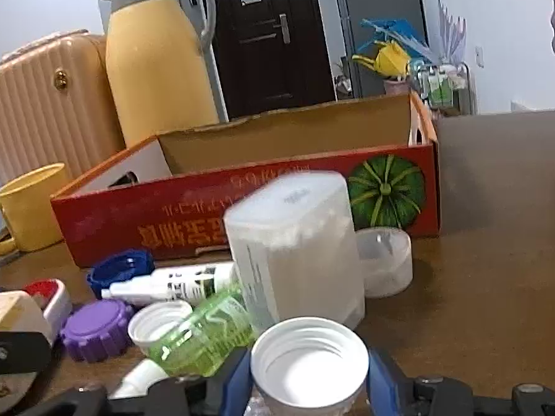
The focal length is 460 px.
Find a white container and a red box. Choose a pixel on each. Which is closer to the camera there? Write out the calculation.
White container: at (293, 242), depth ~ 19.8 cm
Red box: at (162, 195), depth ~ 34.1 cm
Comparison: 19.8 < 34.1
Answer: white container
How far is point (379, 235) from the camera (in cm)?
29.8
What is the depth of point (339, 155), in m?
0.307
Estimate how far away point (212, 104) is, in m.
0.613
